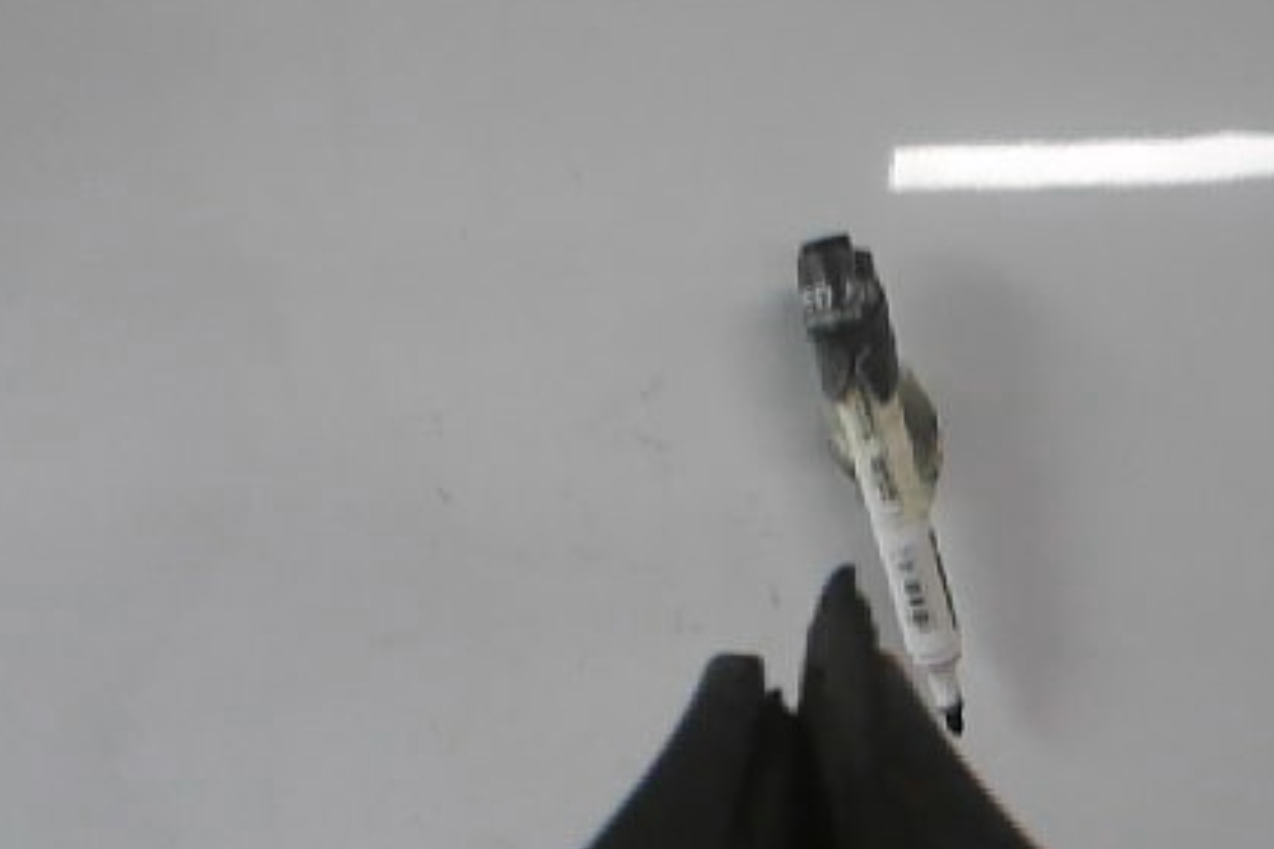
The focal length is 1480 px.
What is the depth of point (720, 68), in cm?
38.5
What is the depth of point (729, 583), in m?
0.402
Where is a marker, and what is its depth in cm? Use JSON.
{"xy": [884, 435], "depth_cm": 37.2}
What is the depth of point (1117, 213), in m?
0.391
